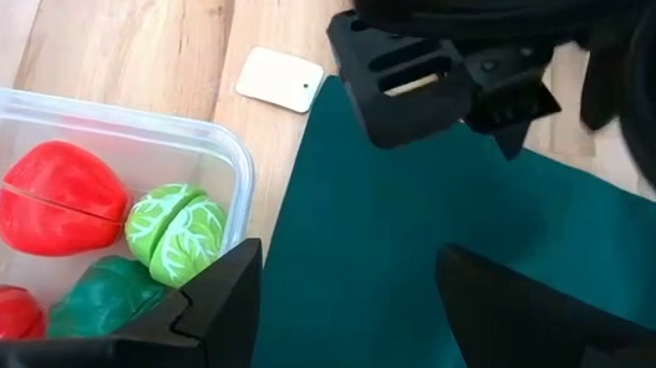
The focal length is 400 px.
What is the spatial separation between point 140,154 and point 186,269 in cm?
9.8

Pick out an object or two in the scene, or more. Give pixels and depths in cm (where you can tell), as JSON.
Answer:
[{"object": "clear tupperware", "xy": [239, 174]}, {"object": "small white block", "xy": [280, 81], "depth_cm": 25.9}, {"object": "teal cloth", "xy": [411, 249], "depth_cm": 22.7}, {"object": "light green cabbage", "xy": [176, 229], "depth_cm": 18.8}]

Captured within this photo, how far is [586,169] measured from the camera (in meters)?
0.245

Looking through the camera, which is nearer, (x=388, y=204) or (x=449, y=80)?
(x=449, y=80)

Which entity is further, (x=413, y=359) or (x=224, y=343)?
(x=413, y=359)

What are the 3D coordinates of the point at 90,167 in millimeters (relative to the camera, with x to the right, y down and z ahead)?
(-121, -9, 200)

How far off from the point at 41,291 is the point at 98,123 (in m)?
0.115

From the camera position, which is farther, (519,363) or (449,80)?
(449,80)

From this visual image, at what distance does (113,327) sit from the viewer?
17.9 cm

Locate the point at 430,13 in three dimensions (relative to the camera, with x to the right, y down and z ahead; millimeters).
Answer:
(32, -53, 128)

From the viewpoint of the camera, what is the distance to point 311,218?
0.233 metres

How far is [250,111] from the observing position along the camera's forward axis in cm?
25.4

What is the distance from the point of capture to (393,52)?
129mm

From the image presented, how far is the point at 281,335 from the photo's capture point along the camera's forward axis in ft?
0.704

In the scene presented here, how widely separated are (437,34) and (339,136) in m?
0.125

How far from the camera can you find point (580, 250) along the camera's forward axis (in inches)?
8.89

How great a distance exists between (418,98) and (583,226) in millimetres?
160

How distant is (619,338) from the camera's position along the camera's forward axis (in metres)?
0.062
